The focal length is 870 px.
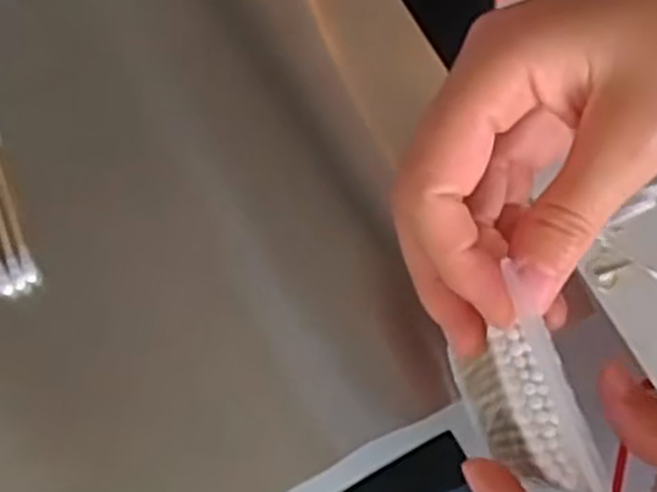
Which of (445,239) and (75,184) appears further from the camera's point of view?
(75,184)

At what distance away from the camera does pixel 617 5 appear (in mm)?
223

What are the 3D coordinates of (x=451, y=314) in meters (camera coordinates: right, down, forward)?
(0.036, 0.020, 0.254)

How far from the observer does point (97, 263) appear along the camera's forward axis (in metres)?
0.62

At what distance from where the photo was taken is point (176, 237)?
2.098 feet

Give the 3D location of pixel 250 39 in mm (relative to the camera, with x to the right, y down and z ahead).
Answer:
(-54, -144, 631)

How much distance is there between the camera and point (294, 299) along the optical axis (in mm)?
647

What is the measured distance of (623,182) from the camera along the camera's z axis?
0.23 meters

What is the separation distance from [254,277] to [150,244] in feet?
0.26

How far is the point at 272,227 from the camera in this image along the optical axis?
0.66 metres

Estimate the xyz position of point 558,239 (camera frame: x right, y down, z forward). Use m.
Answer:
(0.063, -0.002, 0.238)

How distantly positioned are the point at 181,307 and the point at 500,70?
0.44 meters

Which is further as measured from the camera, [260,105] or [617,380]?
[260,105]

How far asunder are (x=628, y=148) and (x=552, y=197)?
0.02 m

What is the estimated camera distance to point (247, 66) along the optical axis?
64.0 cm

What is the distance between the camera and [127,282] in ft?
2.05

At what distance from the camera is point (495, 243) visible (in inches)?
10.54

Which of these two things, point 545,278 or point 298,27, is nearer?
point 545,278

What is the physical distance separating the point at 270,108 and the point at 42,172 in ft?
0.55

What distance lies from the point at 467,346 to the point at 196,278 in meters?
0.41
